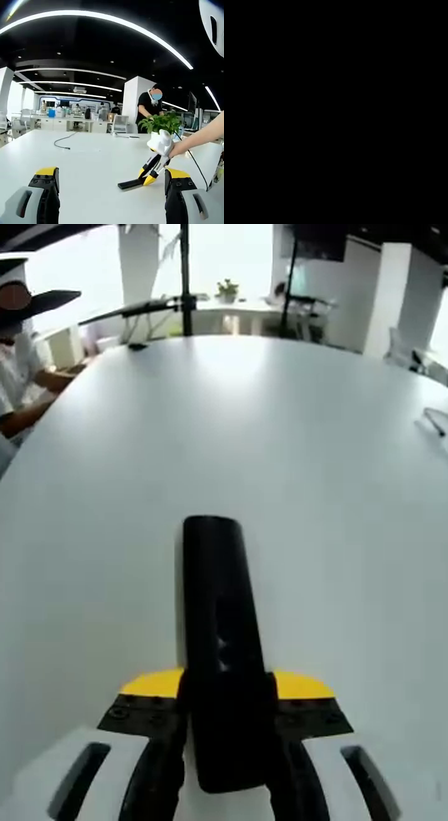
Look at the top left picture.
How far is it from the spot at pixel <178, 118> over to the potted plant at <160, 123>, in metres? 0.18 m
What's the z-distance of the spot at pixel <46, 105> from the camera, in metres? 4.36 m
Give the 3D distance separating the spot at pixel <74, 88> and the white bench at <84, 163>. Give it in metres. 5.06 m
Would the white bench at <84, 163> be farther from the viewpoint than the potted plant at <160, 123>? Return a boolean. false
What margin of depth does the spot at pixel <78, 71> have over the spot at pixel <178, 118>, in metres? 2.80 m
